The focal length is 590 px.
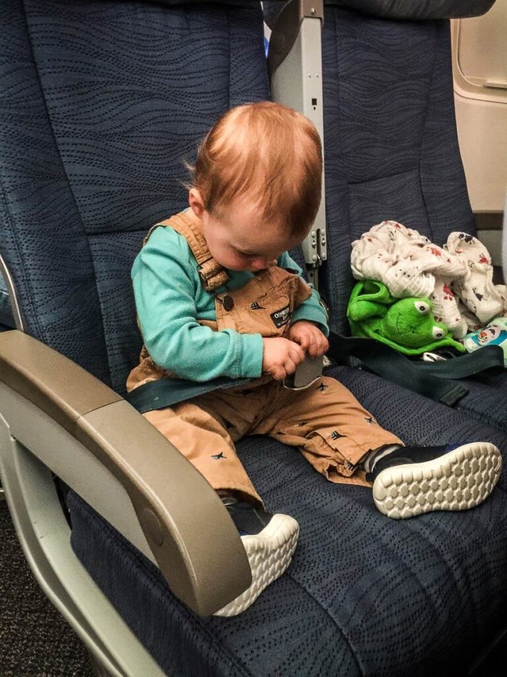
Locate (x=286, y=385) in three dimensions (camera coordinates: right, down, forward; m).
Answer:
(0.06, 0.08, 1.03)

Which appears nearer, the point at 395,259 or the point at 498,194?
the point at 395,259

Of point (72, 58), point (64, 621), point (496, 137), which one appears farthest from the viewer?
point (496, 137)

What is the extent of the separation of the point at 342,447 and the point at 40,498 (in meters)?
0.49

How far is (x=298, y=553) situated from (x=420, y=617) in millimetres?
168

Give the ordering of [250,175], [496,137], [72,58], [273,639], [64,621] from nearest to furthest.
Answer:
[273,639], [250,175], [72,58], [64,621], [496,137]

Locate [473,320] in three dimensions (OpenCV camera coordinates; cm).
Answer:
(55, -5, 147)

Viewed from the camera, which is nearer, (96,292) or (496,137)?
(96,292)

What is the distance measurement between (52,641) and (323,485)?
28.4 inches

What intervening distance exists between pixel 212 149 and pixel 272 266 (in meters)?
0.28

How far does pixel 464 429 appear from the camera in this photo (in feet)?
3.35

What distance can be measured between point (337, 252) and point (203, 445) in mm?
686

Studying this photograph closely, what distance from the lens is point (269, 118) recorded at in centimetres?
85

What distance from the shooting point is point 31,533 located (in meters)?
0.93

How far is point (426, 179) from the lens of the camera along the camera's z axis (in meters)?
1.62

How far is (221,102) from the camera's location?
1.18m

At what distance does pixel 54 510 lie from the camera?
933 millimetres

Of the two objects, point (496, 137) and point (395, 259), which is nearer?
point (395, 259)

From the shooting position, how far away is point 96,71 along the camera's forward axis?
39.6 inches

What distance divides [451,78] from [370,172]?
428 millimetres

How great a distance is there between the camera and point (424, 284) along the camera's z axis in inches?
51.9

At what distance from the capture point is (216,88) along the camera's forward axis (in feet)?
3.82

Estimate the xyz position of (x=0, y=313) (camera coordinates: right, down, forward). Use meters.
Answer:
(-0.42, -0.04, 0.97)
